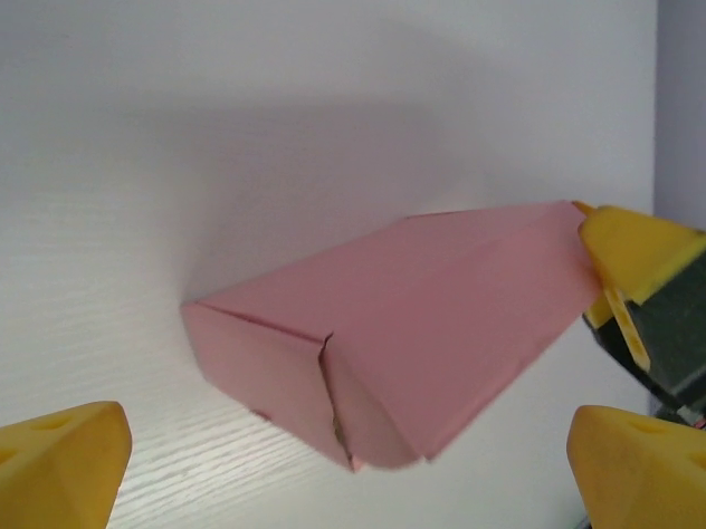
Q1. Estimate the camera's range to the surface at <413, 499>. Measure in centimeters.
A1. ~29.6 centimeters

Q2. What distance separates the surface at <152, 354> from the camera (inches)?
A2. ~7.3 inches

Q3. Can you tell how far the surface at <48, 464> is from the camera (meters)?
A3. ~0.070 meters

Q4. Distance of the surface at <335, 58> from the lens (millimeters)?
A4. ~244 millimeters

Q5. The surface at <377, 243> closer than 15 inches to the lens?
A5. yes

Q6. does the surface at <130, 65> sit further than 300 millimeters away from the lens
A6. no

